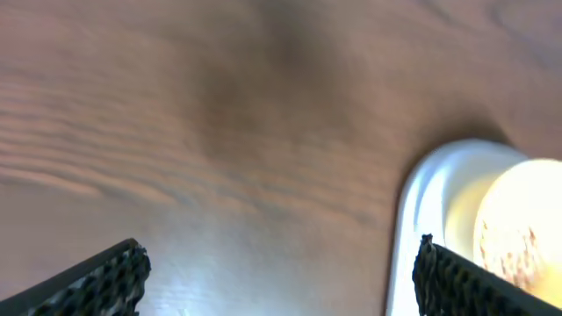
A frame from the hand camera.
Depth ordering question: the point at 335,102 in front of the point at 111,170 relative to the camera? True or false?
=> false
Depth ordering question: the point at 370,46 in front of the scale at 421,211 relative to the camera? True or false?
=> false
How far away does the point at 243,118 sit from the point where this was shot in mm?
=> about 258 mm
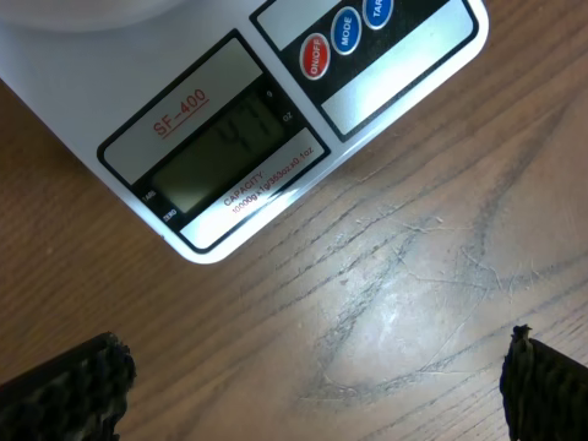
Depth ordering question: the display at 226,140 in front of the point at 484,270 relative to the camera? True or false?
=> true
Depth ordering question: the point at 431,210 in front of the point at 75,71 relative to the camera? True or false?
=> false
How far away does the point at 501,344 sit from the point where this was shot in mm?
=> about 197 mm
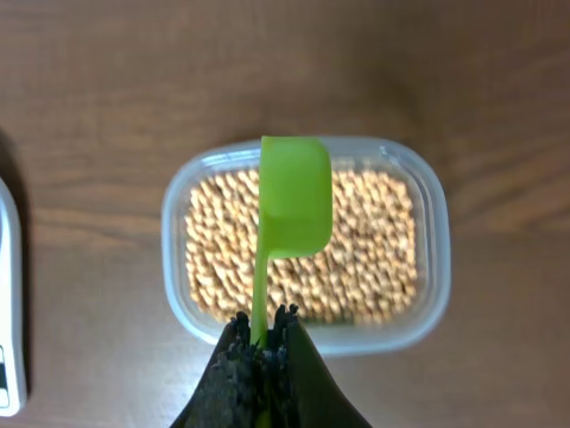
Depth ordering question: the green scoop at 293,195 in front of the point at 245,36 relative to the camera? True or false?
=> true
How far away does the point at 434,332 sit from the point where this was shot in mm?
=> about 280 mm
